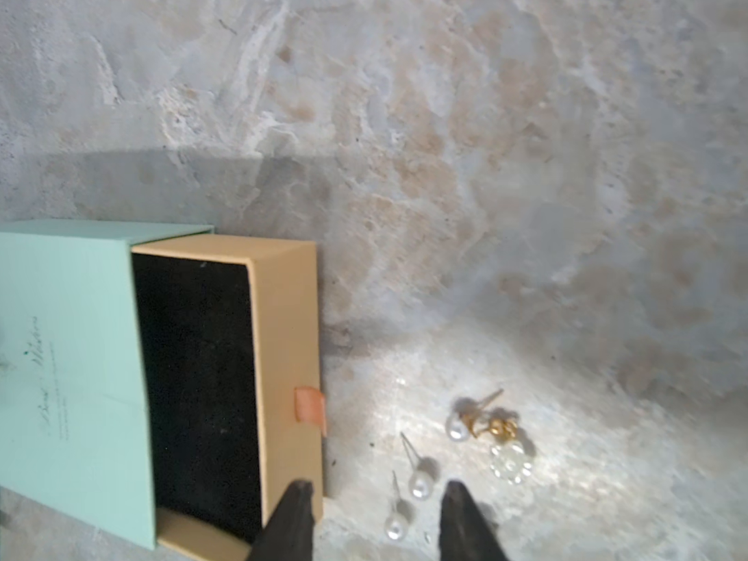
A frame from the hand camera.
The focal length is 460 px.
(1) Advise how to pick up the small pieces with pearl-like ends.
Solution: Gently, with a light, precise pinch
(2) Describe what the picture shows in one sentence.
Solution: A partly open mint-green box with a tan inner tray and dark lining lies on a mottled grey-brown surface near some small pearl-like and gold-coloured jewelry, with dark gripper tips at the bottom edge.
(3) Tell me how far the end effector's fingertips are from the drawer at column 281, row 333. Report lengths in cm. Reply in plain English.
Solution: Straight-line range from the fingertips to the drawer at column 281, row 333: 5.1 cm.
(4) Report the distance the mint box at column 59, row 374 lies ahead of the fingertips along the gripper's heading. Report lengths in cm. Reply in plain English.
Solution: Looking down the gripper's axis, the fingertips are behind the mint box at column 59, row 374 by 5.4 cm.
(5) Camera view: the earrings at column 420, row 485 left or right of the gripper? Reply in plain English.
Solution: To center on the earrings at column 420, row 485, the arm must translate right.
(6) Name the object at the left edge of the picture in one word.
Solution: Box
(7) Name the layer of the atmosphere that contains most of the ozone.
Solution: The stratosphere
